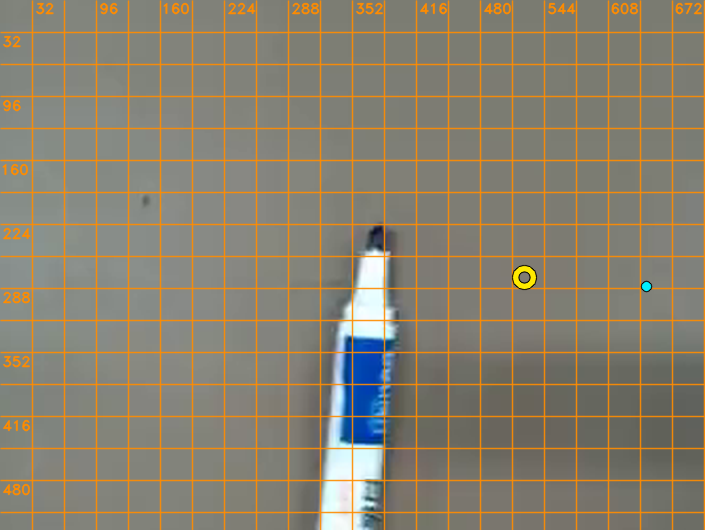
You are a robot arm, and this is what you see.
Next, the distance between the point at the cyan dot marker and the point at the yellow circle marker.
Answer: approx. 34 millimeters
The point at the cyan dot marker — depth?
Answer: approx. 222 millimeters
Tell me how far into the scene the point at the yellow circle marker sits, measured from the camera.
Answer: approx. 224 millimeters
